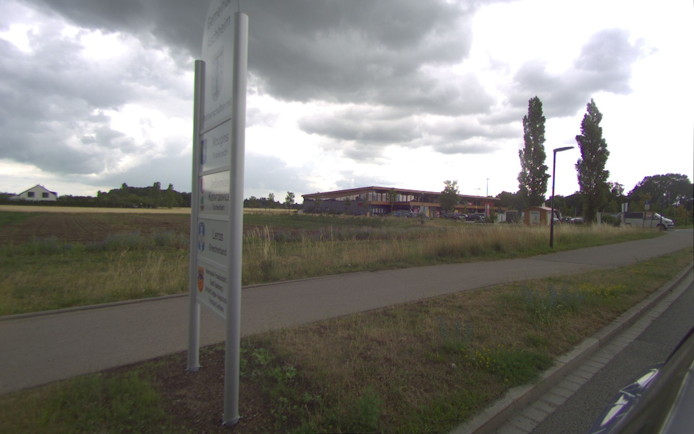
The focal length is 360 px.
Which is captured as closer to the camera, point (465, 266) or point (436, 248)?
point (465, 266)

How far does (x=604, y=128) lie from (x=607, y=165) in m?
4.52

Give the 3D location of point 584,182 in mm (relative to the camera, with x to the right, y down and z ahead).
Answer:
(30089, -3596, 44584)

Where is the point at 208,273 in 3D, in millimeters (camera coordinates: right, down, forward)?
(-2948, 1281, 7898)

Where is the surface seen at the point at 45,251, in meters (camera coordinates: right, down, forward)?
(-10.94, 1.37, 13.22)

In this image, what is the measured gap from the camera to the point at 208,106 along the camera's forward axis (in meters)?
3.03

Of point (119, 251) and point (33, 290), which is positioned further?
point (119, 251)

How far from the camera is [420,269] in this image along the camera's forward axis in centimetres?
894

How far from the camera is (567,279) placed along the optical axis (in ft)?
23.7

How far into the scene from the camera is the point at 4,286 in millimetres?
7091

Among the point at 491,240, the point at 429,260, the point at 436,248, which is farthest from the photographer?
the point at 491,240

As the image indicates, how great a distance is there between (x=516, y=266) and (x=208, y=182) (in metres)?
9.27

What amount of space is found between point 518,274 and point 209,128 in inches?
294

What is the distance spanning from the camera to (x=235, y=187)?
227 cm

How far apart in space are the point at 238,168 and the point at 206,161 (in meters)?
0.94

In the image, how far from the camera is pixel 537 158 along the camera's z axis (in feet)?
162

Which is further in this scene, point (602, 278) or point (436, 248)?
point (436, 248)

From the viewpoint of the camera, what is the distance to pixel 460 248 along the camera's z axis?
38.7 ft

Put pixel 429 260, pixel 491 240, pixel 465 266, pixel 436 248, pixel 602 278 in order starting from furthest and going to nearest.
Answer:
pixel 491 240 > pixel 436 248 > pixel 429 260 > pixel 465 266 > pixel 602 278

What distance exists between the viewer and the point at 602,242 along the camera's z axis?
18.1 metres

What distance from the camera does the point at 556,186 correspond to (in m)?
14.9

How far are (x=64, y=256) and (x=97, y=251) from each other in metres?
2.22

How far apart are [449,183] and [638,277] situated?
55.6 metres
